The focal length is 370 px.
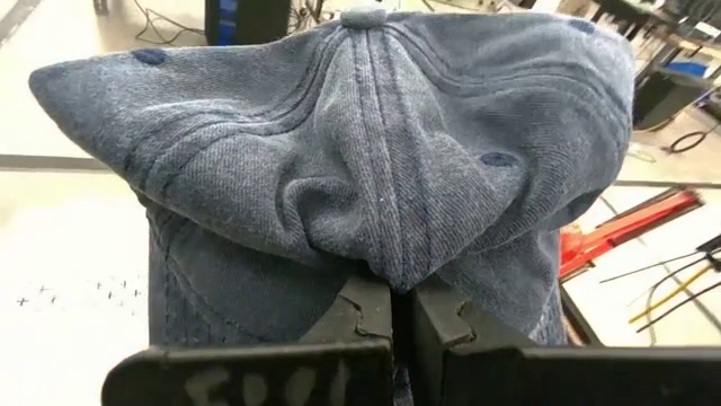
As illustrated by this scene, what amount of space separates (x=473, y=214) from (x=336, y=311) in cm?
4.3

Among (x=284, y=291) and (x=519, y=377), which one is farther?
(x=284, y=291)

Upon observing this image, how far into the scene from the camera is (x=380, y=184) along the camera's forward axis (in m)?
0.092

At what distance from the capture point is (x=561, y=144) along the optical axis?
0.099 metres

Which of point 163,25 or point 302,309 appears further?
point 163,25

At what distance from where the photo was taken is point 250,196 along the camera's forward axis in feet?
0.319

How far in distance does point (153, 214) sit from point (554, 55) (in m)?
0.136

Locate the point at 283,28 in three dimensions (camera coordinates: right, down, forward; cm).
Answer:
(-53.4, -117.9, 241.0)

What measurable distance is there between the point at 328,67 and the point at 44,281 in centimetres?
42.9

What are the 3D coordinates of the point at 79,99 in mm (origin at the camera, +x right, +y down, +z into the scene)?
(-88, -33, 112)

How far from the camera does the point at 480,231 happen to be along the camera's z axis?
9.3 cm

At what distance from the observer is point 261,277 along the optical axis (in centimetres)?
11.1

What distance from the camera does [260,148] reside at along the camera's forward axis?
10.5 centimetres

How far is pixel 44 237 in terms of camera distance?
1.350 feet

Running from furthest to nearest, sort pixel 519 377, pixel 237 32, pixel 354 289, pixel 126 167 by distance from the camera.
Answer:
1. pixel 237 32
2. pixel 126 167
3. pixel 354 289
4. pixel 519 377

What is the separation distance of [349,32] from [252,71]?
0.036 m

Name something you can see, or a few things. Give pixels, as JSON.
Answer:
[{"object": "top button", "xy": [363, 15]}]

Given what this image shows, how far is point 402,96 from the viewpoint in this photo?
0.106 metres
